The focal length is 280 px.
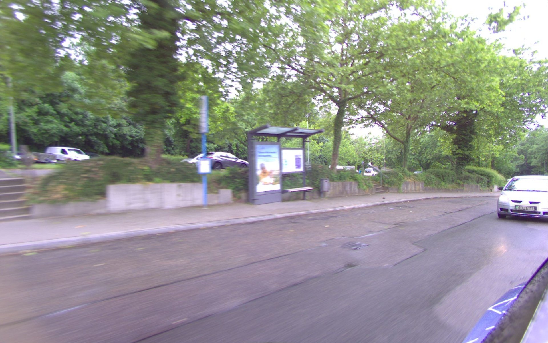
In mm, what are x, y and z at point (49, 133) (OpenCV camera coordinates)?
(-22040, -3313, 28292)

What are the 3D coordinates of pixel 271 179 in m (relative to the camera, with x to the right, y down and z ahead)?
(0.03, 0.40, 11.10)

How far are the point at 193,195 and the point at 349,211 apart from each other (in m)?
5.77

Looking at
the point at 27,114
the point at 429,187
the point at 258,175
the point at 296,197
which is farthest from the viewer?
the point at 27,114

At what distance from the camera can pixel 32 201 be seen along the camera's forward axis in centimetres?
681

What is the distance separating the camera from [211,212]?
8.45 metres

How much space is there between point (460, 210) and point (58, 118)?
34260 millimetres

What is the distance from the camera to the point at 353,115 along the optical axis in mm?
22002

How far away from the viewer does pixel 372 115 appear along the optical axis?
21.4 metres

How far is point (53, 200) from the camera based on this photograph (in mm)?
7032

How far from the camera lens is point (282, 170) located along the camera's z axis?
1170cm

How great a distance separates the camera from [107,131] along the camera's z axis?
108 feet

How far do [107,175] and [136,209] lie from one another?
1.19m

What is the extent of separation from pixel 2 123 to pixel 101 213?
80.5 ft

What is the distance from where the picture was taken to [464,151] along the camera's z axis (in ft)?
79.9

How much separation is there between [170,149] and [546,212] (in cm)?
4354

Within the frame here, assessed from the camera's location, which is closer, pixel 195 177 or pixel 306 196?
pixel 195 177

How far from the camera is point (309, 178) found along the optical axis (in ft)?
45.7

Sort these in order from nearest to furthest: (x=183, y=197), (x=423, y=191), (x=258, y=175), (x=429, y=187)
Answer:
(x=183, y=197) → (x=258, y=175) → (x=423, y=191) → (x=429, y=187)

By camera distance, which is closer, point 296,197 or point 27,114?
point 296,197

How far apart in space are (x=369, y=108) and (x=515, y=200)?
1023cm

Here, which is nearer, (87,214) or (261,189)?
(87,214)

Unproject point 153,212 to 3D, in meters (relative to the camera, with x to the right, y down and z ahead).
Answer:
(-3.33, 1.22, 8.11)
